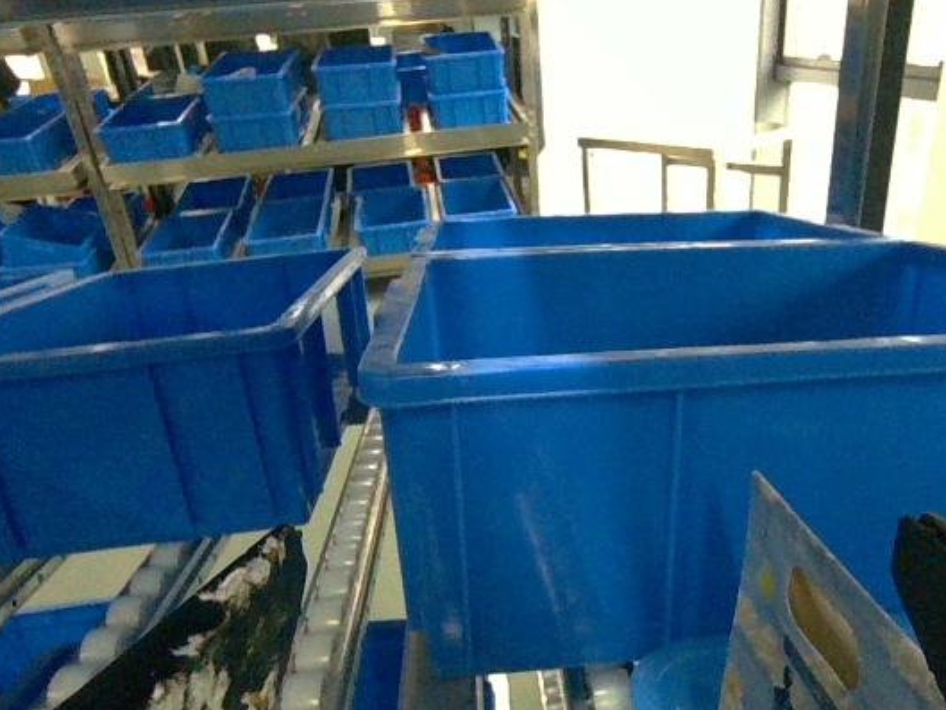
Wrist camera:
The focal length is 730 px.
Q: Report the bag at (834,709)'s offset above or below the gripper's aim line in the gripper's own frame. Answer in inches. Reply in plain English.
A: The up/down move of the end effector in its own frame that lines it up with the bag at (834,709) is 4.8 in down.
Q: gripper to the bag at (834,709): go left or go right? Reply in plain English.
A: To bring the tool in line with the bag at (834,709), nudge it right.
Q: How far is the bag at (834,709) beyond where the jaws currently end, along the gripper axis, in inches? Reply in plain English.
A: The remaining forward travel before the fingers are even with the bag at (834,709) is 2.3 in.
